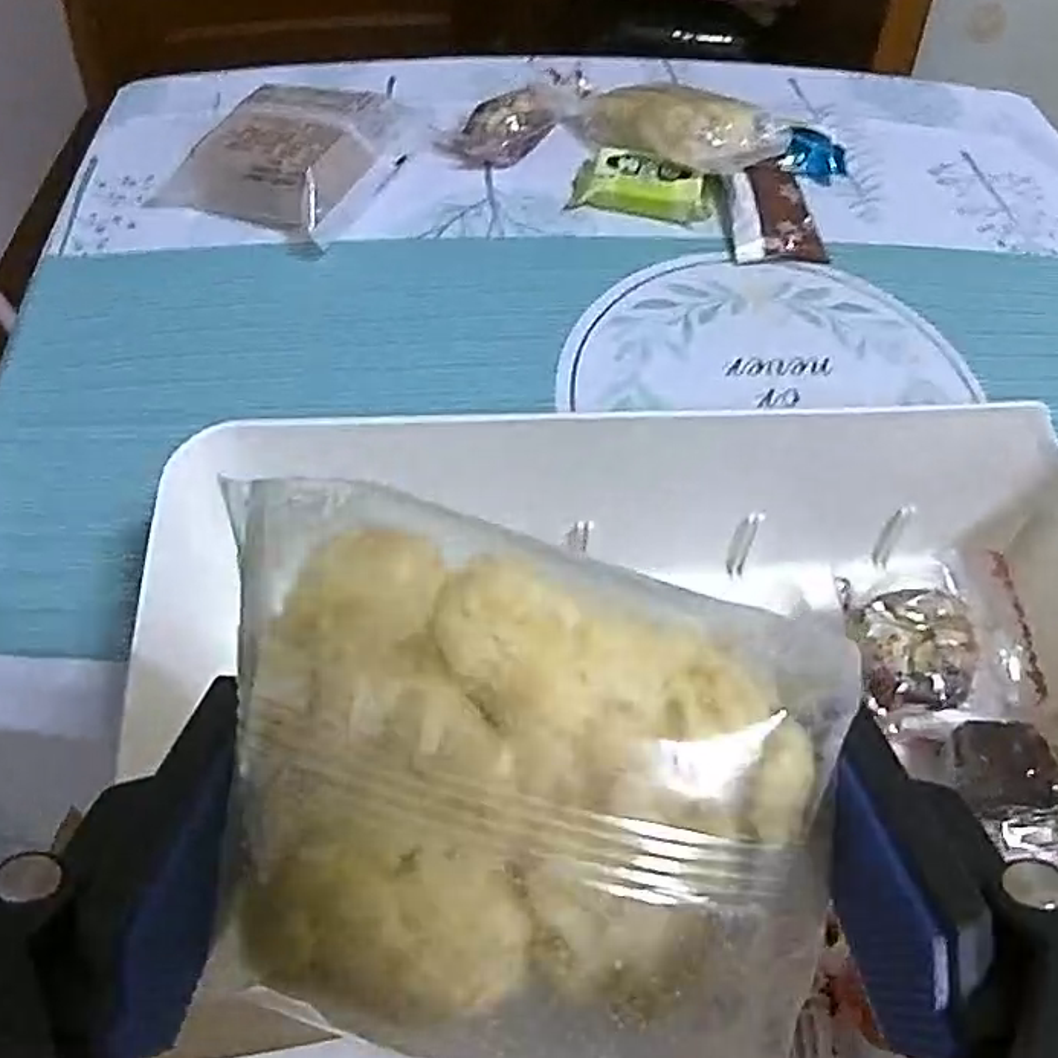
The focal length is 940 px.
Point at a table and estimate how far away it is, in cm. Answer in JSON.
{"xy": [281, 336], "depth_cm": 40.5}
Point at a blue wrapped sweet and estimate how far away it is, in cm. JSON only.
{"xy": [817, 153], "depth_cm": 48.6}
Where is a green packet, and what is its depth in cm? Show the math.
Position in the image: (641, 183)
Opposite edges: (575, 176), (718, 199)
Apparent size = sqrt((718 - 575)**2 + (199 - 176)**2) = 145 px
True size ~ 7.4 cm
Distance from the camera = focal length * true size / apparent size = 940 * 7.4 / 145 = 48.0 cm
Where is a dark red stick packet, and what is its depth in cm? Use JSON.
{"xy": [779, 222], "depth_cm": 45.3}
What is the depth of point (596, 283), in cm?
43.2
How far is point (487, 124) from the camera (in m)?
0.472
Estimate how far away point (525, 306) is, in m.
0.420
